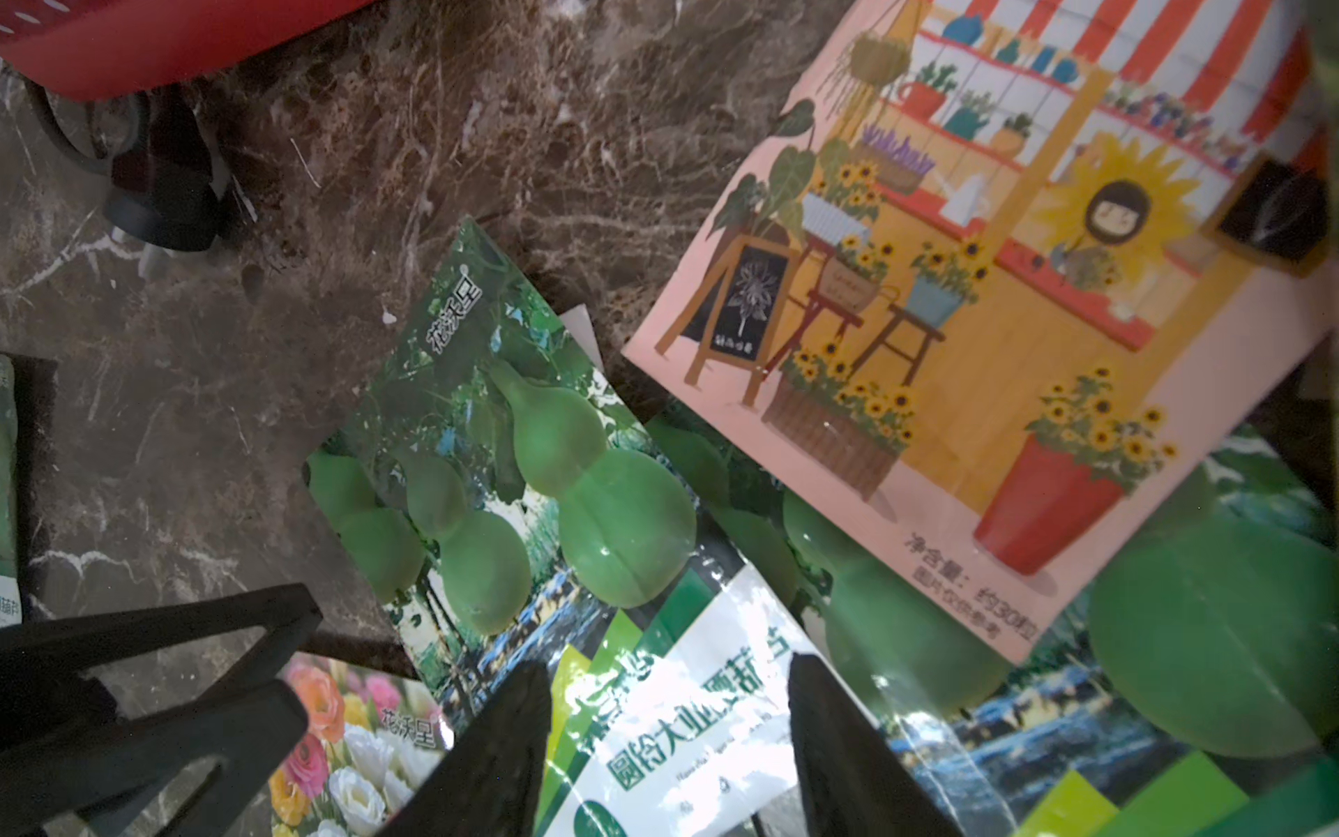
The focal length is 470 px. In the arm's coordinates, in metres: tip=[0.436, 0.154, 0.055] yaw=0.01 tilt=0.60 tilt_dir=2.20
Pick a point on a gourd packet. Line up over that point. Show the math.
Gourd packet: at (551, 492)
Spot straight below the gripper: (713, 620)
Gap right in the image ~ -0.051 m
Gap up in the image ~ 0.030 m
Image right, in the arm's axes = (cos(yaw), sin(yaw)) = (cos(0.01), sin(0.01)) = (1.000, 0.010)
Image up, in the arm's axes = (-sin(yaw), cos(yaw)) = (-0.010, 1.000)
Move = gap right * image right + gap up * image up = -0.051 * (1.000, 0.010) + 0.030 * (-0.010, 1.000) = (-0.051, 0.029) m
New position = tip + move = (0.436, 0.154) + (-0.051, 0.029) = (0.385, 0.183) m
Distance to move = sqrt((-0.051)**2 + 0.029**2) = 0.059 m
Already lined up (within 0.02 m)? 0.059 >= 0.02, so no
